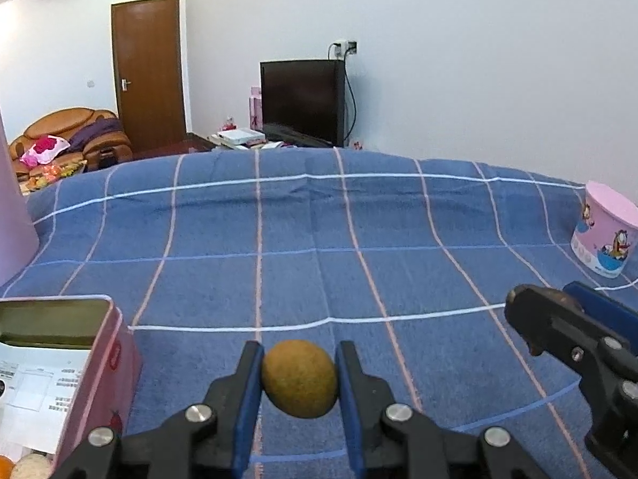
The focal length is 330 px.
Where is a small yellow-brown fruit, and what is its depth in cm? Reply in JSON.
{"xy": [298, 378], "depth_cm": 10.0}
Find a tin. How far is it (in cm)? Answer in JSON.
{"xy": [40, 309], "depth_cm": 16.7}
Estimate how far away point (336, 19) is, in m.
1.339
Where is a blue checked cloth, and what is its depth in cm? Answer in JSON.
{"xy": [308, 249], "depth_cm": 29.2}
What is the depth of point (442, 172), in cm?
33.3
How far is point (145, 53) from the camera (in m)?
3.038
